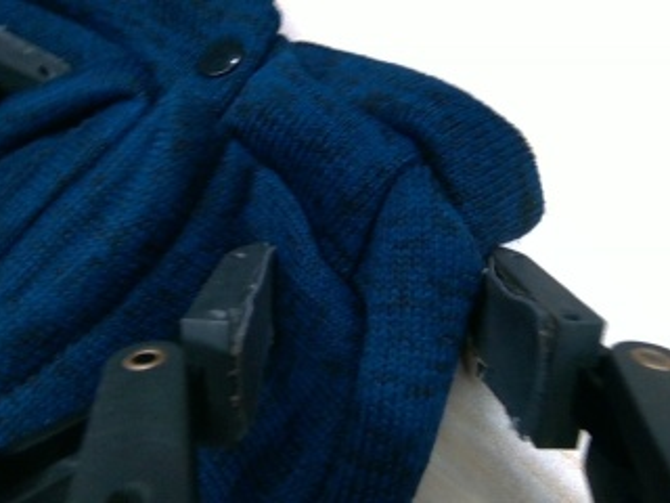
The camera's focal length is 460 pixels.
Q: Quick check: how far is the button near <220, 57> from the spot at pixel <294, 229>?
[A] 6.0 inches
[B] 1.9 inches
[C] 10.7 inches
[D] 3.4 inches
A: B
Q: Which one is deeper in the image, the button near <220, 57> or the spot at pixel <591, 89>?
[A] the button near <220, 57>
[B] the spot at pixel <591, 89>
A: B
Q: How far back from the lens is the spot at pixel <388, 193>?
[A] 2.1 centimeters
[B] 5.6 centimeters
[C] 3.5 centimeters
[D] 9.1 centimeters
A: D
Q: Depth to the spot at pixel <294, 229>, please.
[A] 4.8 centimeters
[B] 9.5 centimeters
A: B
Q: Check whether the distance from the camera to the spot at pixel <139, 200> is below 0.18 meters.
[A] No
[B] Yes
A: B
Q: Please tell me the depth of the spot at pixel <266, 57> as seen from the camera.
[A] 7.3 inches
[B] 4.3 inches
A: B
